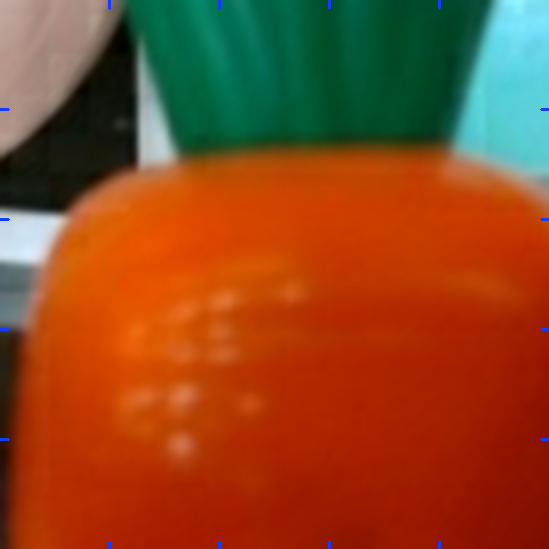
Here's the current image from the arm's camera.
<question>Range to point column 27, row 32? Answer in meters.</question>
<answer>0.171</answer>
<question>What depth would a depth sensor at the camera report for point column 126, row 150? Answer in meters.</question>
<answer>0.178</answer>
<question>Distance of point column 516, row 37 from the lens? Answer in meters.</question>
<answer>0.190</answer>
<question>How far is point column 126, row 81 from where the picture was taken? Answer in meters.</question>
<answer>0.178</answer>
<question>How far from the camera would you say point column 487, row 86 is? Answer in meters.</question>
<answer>0.184</answer>
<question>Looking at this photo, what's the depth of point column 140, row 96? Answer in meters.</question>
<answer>0.178</answer>
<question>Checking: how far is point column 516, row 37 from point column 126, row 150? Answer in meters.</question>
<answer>0.101</answer>
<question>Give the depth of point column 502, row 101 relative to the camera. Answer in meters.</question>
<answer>0.180</answer>
